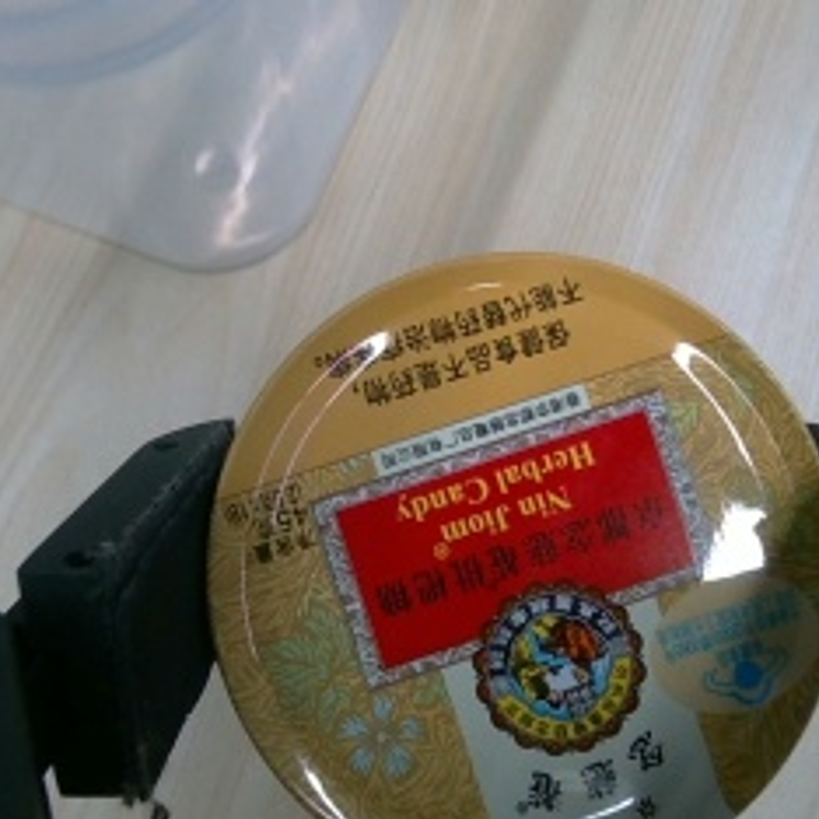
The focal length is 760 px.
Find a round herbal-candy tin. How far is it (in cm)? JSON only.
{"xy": [523, 551], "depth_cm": 7.8}
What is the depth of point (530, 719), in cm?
7.7
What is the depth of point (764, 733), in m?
0.079
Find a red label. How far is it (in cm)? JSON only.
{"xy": [561, 512], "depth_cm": 7.9}
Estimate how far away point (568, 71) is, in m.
0.205
